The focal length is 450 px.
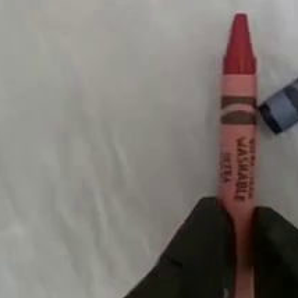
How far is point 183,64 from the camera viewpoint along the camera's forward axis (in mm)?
107

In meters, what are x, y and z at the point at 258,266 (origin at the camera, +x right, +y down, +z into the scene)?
(0.021, 0.022, 0.084)

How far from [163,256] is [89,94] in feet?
0.160

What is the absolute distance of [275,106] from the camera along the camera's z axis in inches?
3.83

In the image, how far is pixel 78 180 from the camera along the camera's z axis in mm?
112

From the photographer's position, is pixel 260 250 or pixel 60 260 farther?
pixel 60 260

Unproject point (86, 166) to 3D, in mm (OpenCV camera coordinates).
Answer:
(-15, 4, 111)

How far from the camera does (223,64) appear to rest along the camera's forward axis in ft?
0.332

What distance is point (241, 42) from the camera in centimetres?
9.9

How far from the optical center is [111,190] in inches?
4.34

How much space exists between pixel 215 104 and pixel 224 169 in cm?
1.6

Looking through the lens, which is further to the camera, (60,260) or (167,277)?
(60,260)

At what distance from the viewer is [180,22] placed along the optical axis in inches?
4.20

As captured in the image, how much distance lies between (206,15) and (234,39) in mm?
11

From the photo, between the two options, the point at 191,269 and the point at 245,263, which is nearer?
the point at 191,269

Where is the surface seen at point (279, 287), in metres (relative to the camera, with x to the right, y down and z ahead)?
(0.021, 0.023, 0.072)

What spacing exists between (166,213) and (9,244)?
40mm

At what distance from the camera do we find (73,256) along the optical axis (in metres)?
0.112

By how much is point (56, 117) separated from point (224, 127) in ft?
0.135

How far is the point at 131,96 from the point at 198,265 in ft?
0.163

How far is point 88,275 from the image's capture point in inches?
4.40
